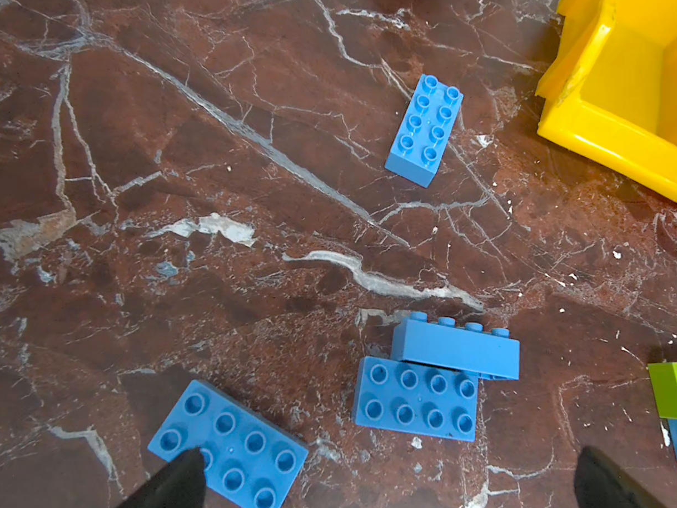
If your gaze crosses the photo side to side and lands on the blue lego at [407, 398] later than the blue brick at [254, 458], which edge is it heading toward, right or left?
Right.
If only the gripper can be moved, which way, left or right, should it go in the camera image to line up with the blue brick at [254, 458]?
Left.
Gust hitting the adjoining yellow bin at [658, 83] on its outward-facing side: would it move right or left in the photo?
Left.
